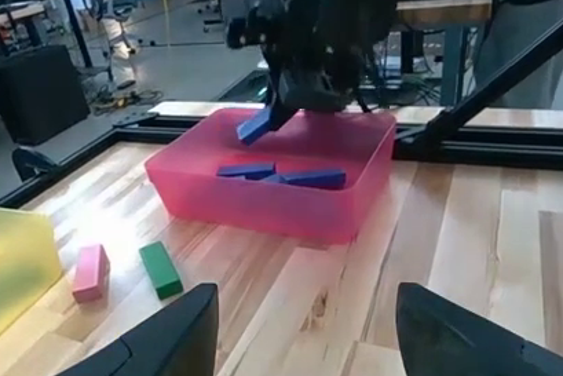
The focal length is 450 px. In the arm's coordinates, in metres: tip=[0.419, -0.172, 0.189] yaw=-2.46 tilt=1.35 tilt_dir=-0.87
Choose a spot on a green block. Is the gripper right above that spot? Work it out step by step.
Green block: at (153, 252)
Where the gripper would land: below the picture
Error right in the picture ≈ -0.154 m
Error up in the picture ≈ 0.292 m
Picture right, in the arm's axes = (cos(yaw), sin(yaw)) = (cos(-2.46), sin(-2.46)) = (-0.777, -0.630)
Picture up, in the arm's axes = (-sin(yaw), cos(yaw)) = (0.630, -0.777)
Move = error right · picture right + error up · picture up = -0.154 · (-0.777, -0.630) + 0.292 · (0.630, -0.777) = (0.304, -0.130) m
Goal = tip + move = (0.419, -0.172) + (0.304, -0.130) = (0.723, -0.302) m
Length of the move = √(0.304² + (-0.130)²) = 0.331 m
Lined up (within 0.02 m)? 0.331 ≥ 0.02, so no
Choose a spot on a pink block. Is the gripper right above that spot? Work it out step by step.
Pink block: at (92, 266)
Where the gripper would land: below the picture
Error right in the picture ≈ -0.216 m
Error up in the picture ≈ 0.282 m
Picture right, in the arm's axes = (cos(yaw), sin(yaw)) = (cos(-2.46), sin(-2.46)) = (-0.777, -0.630)
Picture up, in the arm's axes = (-sin(yaw), cos(yaw)) = (0.630, -0.777)
Move = error right · picture right + error up · picture up = -0.216 · (-0.777, -0.630) + 0.282 · (0.630, -0.777) = (0.345, -0.083) m
Goal = tip + move = (0.419, -0.172) + (0.345, -0.083) = (0.764, -0.255) m
Length of the move = √(0.345² + (-0.083)²) = 0.355 m
Lined up (within 0.02 m)? 0.355 ≥ 0.02, so no
